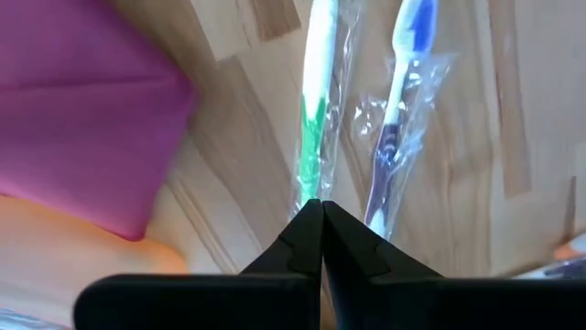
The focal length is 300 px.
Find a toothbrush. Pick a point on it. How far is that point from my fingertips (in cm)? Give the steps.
Where the fingertips would meet: at (322, 219), depth ~ 11.0 cm
Toothbrush: at (318, 65), depth ~ 15.1 cm
Forward = object depth - fingertip depth = 15.1 - 11.0 = 4.1 cm
Right of the fingertips ~ 0.2 cm
Down from the fingertips ~ -7.1 cm
Total distance = sqrt(forward**2 + right**2 + down**2) = sqrt(4.1**2 + 0.2**2 + (-7.1)**2) = 8.2 cm
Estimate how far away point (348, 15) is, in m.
0.144
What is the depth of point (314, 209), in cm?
9.7
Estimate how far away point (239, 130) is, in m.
0.163
